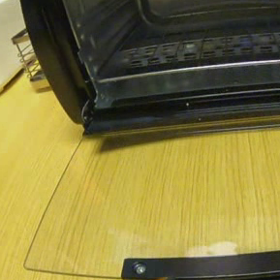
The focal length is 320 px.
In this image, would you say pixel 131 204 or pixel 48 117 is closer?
pixel 131 204

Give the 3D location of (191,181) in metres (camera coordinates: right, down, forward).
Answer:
(0.038, 0.036, 0.229)

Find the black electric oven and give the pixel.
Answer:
(237,14)

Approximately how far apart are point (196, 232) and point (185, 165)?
6.7 centimetres

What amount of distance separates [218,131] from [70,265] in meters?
0.174

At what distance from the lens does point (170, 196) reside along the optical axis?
0.734ft

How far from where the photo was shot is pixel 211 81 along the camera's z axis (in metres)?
0.265

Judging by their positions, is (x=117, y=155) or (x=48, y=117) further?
(x=48, y=117)

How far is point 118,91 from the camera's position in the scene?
288 millimetres

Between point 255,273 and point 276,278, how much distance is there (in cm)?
1.3

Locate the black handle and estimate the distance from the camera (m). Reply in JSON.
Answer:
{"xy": [251, 264], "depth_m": 0.138}

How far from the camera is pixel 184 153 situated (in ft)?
0.832

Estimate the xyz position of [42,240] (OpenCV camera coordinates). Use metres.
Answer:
(-0.084, 0.086, 0.227)

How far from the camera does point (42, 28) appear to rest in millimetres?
226

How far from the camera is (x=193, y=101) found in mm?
264

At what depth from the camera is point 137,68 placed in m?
0.308

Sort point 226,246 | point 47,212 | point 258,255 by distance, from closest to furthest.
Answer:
point 258,255
point 226,246
point 47,212

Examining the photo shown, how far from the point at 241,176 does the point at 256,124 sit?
0.218 feet

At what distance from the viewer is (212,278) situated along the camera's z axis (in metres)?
0.141
